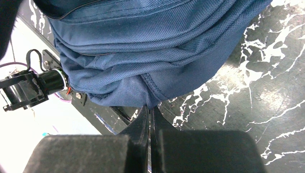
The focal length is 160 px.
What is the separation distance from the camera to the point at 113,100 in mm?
140

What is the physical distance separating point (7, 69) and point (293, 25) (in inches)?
33.41

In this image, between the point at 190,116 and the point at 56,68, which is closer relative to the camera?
the point at 190,116

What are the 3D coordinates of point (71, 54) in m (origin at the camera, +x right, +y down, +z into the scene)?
(-0.088, -0.036, 0.167)

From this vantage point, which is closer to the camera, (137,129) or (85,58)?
(137,129)

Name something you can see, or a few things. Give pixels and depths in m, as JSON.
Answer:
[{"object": "student bag", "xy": [144, 47], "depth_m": 0.113}]

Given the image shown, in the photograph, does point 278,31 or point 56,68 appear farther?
point 56,68

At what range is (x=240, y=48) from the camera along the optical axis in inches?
7.48

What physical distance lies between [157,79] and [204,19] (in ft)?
0.172

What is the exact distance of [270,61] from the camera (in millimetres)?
178

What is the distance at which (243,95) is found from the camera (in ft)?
0.685

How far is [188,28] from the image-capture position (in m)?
0.099

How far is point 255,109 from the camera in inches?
8.18

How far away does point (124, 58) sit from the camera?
12.2 centimetres

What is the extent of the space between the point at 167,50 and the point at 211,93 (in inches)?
5.90

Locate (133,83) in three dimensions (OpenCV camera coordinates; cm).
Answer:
(-1.5, -0.4, 12.2)

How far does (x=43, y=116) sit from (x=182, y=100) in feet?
2.381

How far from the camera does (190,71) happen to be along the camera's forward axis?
0.121 meters
